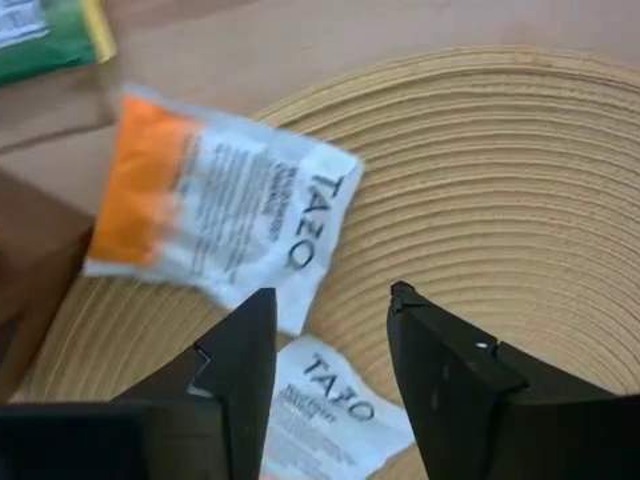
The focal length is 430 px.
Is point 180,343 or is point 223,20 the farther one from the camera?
point 180,343
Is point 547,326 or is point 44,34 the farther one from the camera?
point 547,326
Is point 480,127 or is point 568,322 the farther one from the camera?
point 568,322
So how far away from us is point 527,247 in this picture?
approx. 16.8 centimeters
